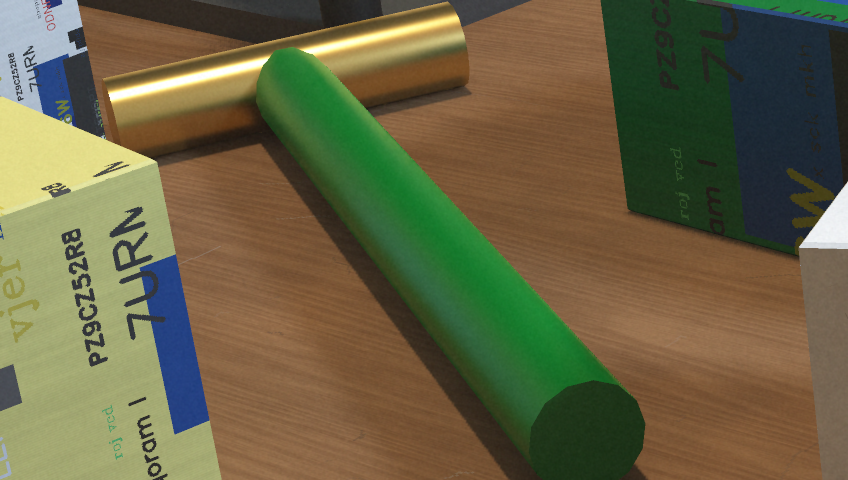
The spot at pixel (102, 195) appears at a camera distance of 49.0 centimetres.
The hammer at pixel (399, 215) appears at a camera distance of 59.5 centimetres.
The spot at pixel (732, 66) appears at a camera distance of 58.9 centimetres.
The spot at pixel (488, 443) appears at a camera distance of 52.5 centimetres.
The spot at pixel (672, 69) appears at a camera distance of 60.7 centimetres.
The spot at pixel (469, 164) appears at a camera distance of 69.4 centimetres.
The camera sees the spot at pixel (485, 80) at a depth of 76.6 centimetres.
